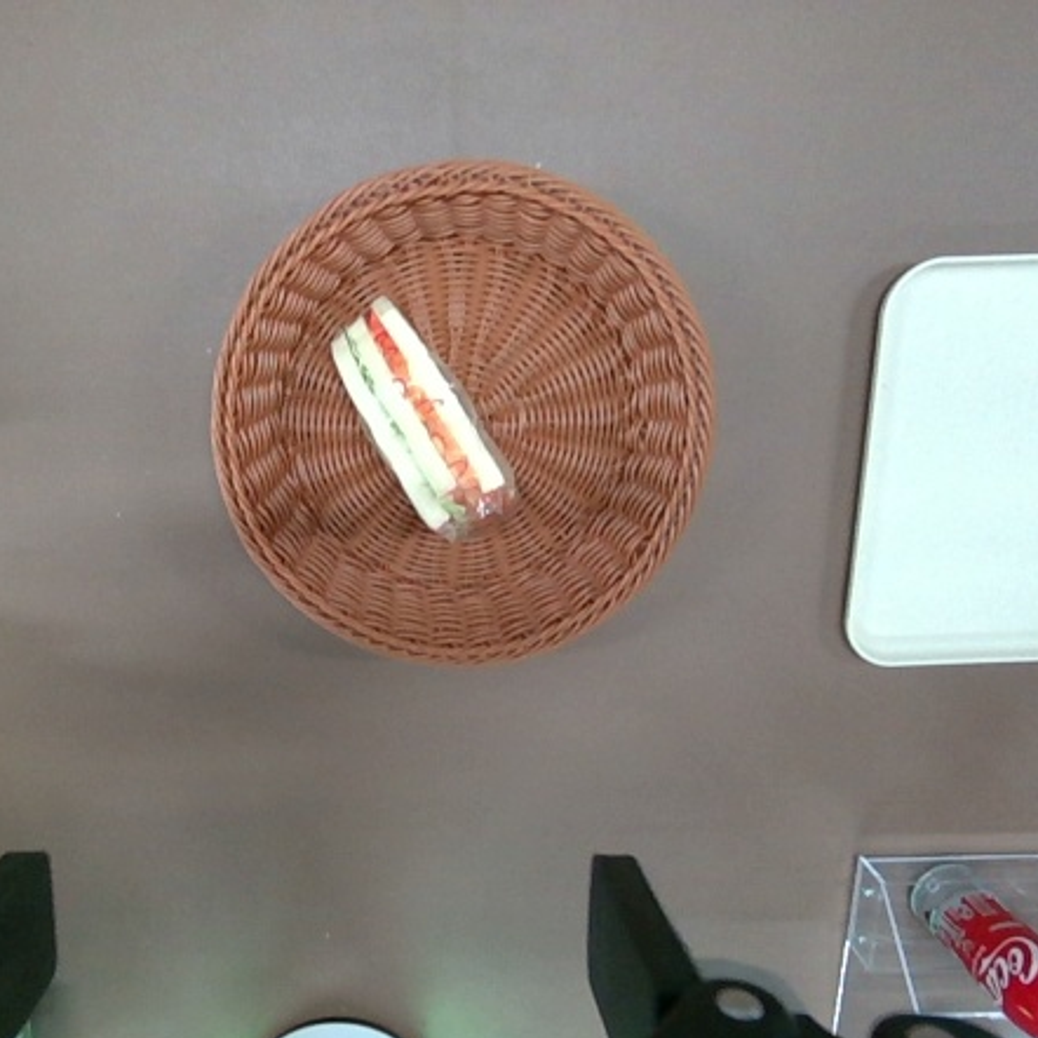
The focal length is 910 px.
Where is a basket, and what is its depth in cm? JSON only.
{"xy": [271, 470], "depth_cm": 56.9}
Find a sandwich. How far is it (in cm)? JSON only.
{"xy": [419, 416], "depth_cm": 49.4}
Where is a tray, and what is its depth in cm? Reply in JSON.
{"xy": [1025, 459], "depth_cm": 58.8}
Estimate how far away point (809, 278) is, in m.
0.558
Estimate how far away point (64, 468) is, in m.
0.596
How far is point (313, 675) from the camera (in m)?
0.637
